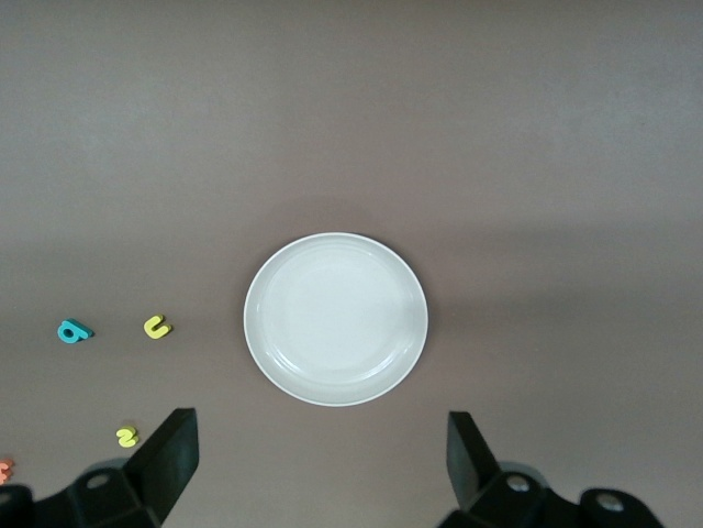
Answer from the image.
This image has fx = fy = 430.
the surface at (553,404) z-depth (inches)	19.8
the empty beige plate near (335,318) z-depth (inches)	18.8
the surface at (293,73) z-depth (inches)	16.7
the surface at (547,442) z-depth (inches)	20.3
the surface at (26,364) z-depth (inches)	19.6
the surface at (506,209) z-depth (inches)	17.9
